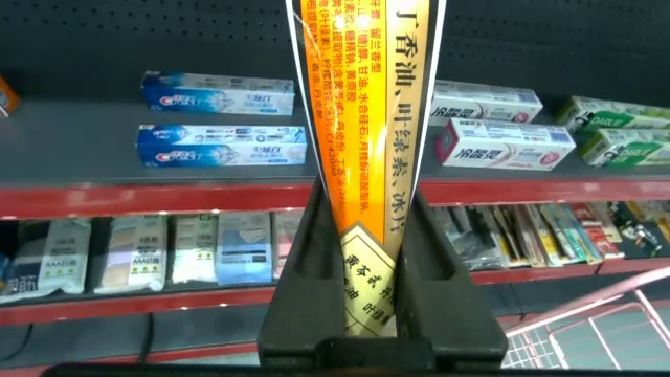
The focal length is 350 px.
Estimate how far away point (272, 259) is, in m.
0.776
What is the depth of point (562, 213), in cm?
103.5
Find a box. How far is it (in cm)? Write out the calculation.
Position in the image: (178, 92)
Edge pixels: (141, 89), (293, 98)
Size in pixels = √((293 − 141)² + (98 − 89)²) = 152 px
True size ≈ 20.1 cm
Depth = focal length × true size / size in pixels = 350 × 20.1 / 152 = 46.3 cm
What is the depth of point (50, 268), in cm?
69.0
